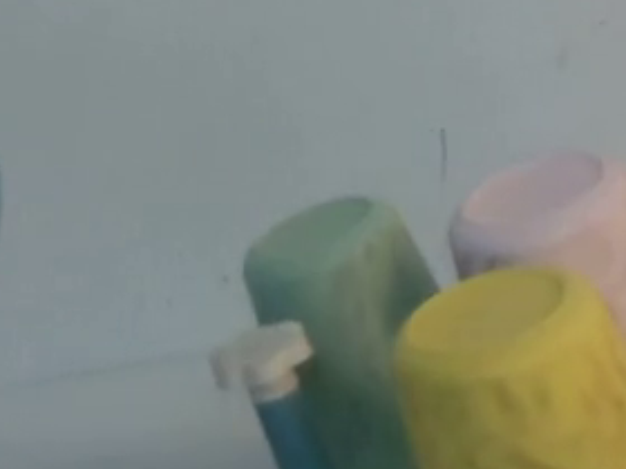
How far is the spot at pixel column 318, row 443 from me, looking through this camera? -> Maybe 42.5 centimetres.
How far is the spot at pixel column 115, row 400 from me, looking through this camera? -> Maybe 75.9 centimetres.
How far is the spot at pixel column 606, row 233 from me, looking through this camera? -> Maybe 41.5 centimetres.
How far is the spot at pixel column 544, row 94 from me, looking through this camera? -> Maybe 62.5 centimetres.
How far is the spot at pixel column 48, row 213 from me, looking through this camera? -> Maybe 76.4 centimetres.
